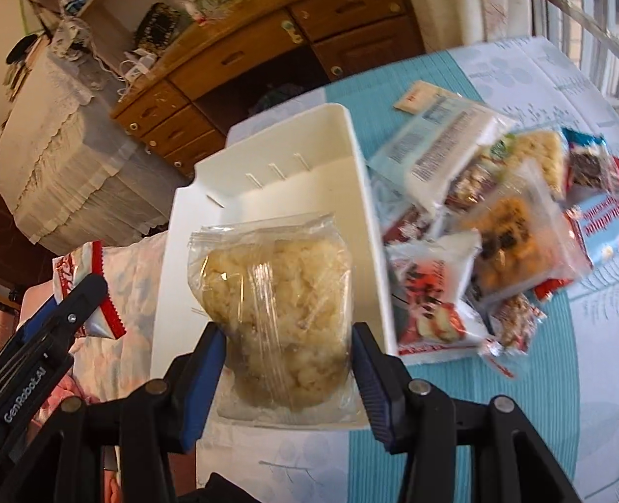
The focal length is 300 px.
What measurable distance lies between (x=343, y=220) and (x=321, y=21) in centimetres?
74.0

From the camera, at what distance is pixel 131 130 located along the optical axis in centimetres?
103.2

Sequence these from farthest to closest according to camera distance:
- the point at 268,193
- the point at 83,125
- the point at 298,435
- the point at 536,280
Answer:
the point at 83,125, the point at 268,193, the point at 298,435, the point at 536,280

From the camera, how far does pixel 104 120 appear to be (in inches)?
39.44

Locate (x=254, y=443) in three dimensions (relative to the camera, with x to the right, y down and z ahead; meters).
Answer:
(-0.058, 0.214, 0.280)

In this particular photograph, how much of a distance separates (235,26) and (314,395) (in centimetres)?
97.2

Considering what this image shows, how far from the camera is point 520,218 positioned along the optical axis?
191 mm

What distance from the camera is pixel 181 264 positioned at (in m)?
0.34

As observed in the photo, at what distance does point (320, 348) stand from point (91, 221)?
1.82 metres

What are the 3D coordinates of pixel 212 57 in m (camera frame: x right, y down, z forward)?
(-0.304, -0.637, 0.795)

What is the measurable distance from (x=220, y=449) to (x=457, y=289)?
1.022 feet

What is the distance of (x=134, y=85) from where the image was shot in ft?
3.13

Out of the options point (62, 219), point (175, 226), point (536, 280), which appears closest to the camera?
point (536, 280)

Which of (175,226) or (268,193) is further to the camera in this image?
(268,193)

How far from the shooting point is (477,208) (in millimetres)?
246

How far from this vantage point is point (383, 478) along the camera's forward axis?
215mm

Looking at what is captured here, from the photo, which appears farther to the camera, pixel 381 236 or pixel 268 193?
pixel 268 193

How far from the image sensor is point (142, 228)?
4.998ft

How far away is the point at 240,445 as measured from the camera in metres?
0.28

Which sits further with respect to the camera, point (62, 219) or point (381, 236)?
point (62, 219)

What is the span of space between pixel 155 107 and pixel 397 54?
90.1 centimetres

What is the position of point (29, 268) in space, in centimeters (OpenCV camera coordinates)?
(-289.8, 18.3, 210.3)

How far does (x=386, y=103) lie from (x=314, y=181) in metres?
0.16
